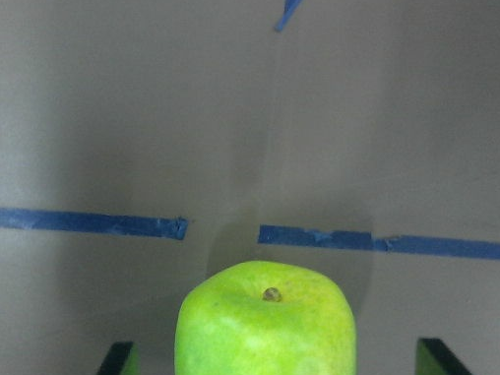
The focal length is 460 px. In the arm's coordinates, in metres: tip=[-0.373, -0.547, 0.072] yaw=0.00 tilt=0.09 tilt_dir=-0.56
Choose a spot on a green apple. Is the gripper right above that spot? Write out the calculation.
Green apple: pixel (265, 346)
Where the gripper would land: (268, 333)
Offset right in the image ≈ -0.001 m
Offset up in the image ≈ -0.004 m
Image right, in the arm's axes = (cos(yaw), sin(yaw)) = (cos(0.00), sin(0.00)) = (1.000, 0.000)
Image up, in the arm's axes = (-sin(yaw), cos(yaw)) = (0.000, 1.000)
Move = offset right × image right + offset up × image up = -0.001 × (1.000, 0.000) + (-0.004) × (0.000, 1.000) = (-0.001, -0.004) m
Target = tip + move = (-0.373, -0.547) + (-0.001, -0.004) = (-0.374, -0.551) m
Length of the move = √((-0.001)² + (-0.004)²) = 0.004 m
Lined up (within 0.02 m)? 0.004 < 0.02, so yes
